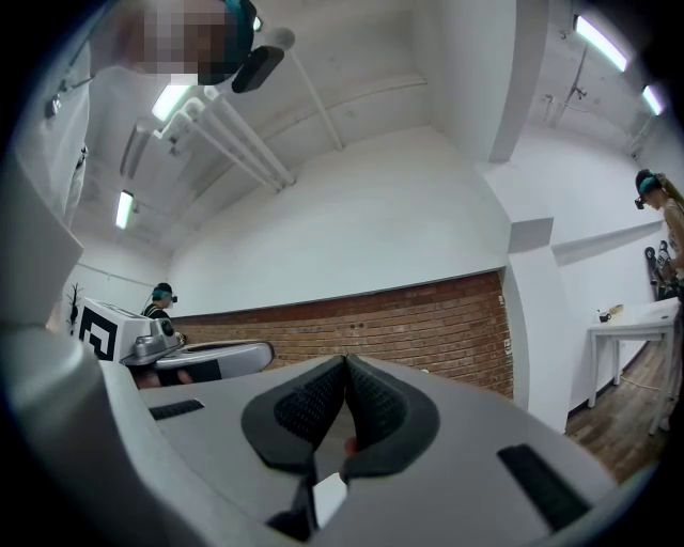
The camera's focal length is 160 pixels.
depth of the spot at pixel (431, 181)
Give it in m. Estimated at 1.214 m.
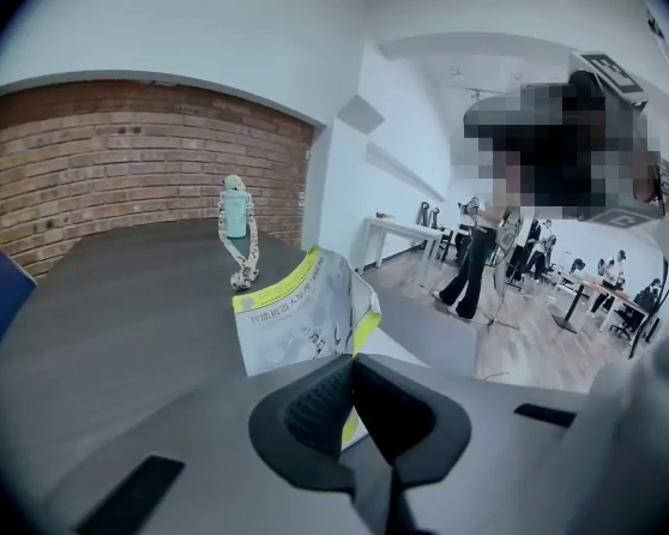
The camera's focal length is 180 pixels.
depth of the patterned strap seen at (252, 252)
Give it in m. Estimated at 0.549 m.
